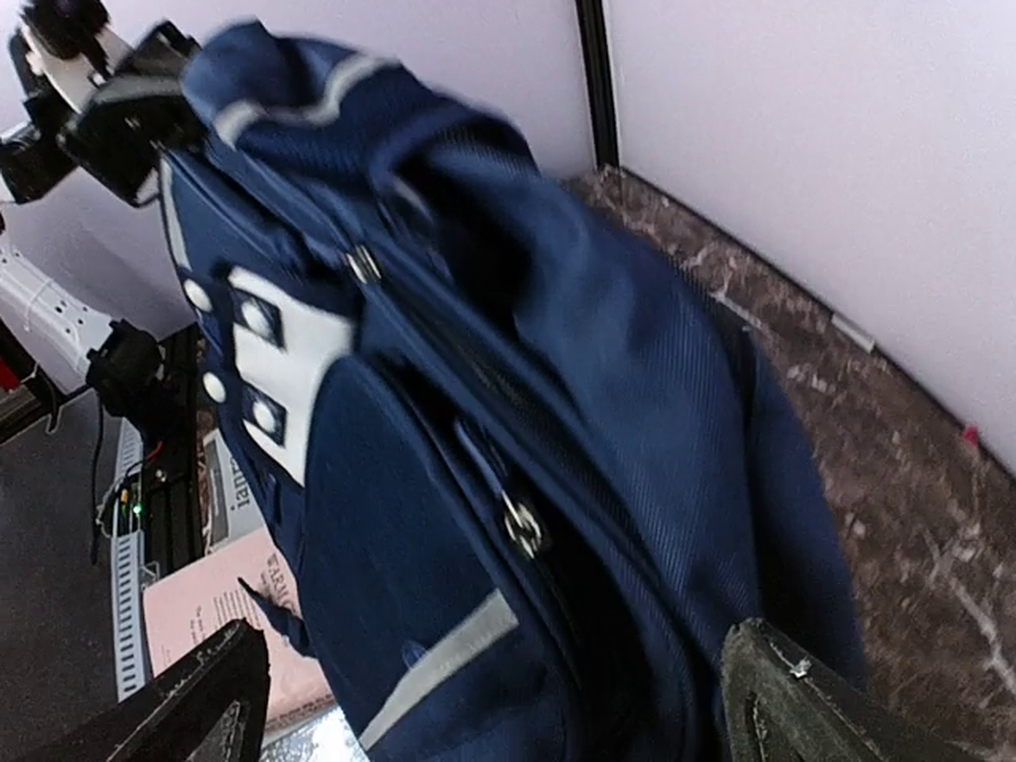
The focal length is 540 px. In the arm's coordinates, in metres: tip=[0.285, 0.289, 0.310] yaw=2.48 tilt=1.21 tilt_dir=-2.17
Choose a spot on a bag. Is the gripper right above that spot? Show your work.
Bag: pixel (351, 205)
Going straight down, the gripper lands at: (565, 758)
Offset right in the picture ≈ -0.037 m
Offset up in the picture ≈ 0.113 m
Picture right, in the arm's axes = (cos(yaw), sin(yaw)) = (cos(2.48), sin(2.48)) = (-0.789, 0.614)
Picture up, in the arm's axes = (-sin(yaw), cos(yaw)) = (-0.614, -0.789)
Move = offset right * picture right + offset up * picture up = -0.037 * (-0.789, 0.614) + 0.113 * (-0.614, -0.789) = (-0.040, -0.112) m
New position = tip + move = (0.285, 0.289) + (-0.040, -0.112) = (0.245, 0.177) m
Distance to move = sqrt((-0.040)^2 + (-0.112)^2) = 0.119 m
Lined up (within 0.02 m)? 0.119 >= 0.02, so no
